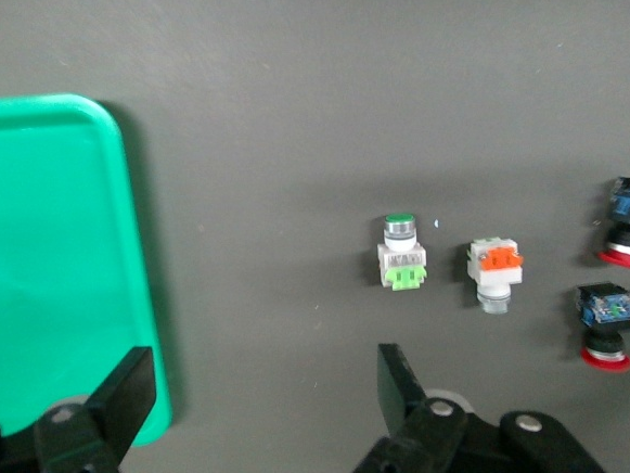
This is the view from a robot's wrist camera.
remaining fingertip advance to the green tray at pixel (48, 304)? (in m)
To be level with the green tray at pixel (48, 304), the gripper must still advance 0.228 meters.
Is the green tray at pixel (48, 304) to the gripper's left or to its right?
To center on the green tray at pixel (48, 304), the arm must translate left.
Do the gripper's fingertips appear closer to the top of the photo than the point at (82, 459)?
Yes.
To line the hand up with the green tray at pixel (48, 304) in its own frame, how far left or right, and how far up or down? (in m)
The in-plane displacement from the gripper axis to the green tray at pixel (48, 304) amounts to 0.223 meters left and 0.040 meters down.
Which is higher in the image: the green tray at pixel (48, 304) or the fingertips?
In the image, the green tray at pixel (48, 304) appears higher than the fingertips.
